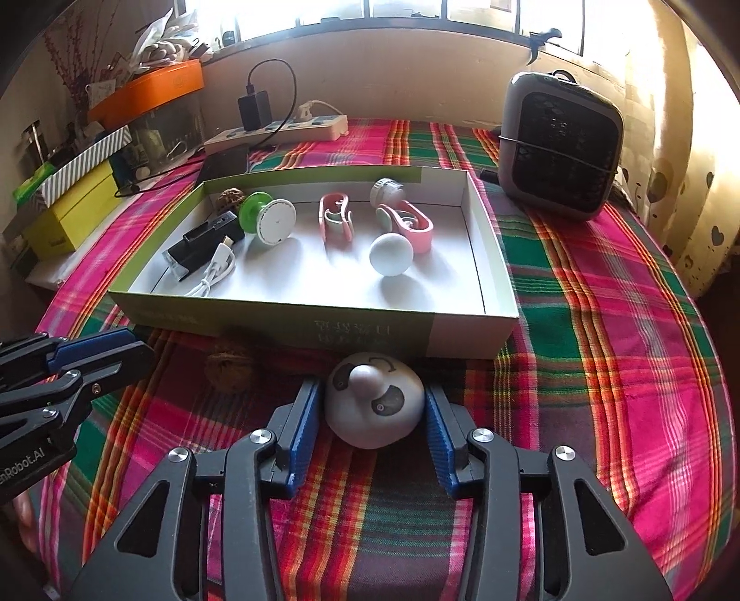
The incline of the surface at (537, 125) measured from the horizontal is 84°.
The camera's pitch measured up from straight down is 41°.
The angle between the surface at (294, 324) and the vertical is 1°.
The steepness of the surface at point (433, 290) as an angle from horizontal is 2°.
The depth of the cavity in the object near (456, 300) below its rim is 35 millimetres.
